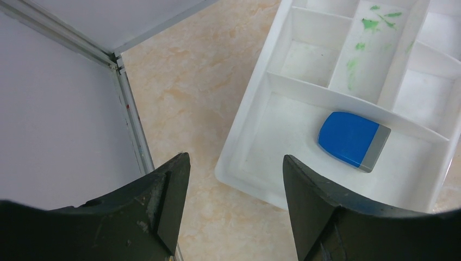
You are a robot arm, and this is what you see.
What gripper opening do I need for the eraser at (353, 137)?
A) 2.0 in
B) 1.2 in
A) 2.0 in

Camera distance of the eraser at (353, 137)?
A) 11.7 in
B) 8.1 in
B) 8.1 in

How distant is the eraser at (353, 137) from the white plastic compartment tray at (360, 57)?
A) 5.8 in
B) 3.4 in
B) 3.4 in

